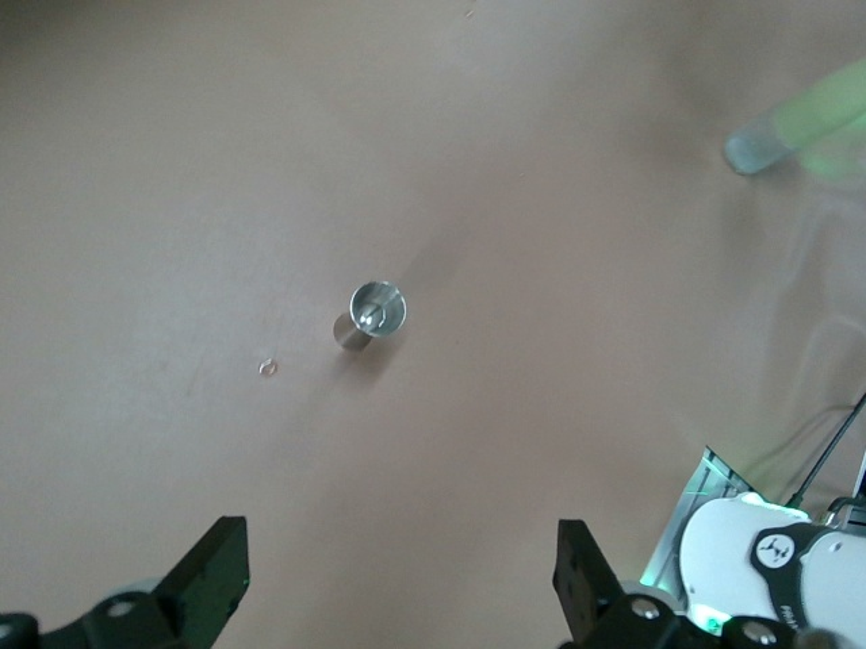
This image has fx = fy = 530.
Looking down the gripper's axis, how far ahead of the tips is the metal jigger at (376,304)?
295mm
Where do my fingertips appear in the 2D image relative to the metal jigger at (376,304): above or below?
below
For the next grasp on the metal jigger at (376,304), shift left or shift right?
left
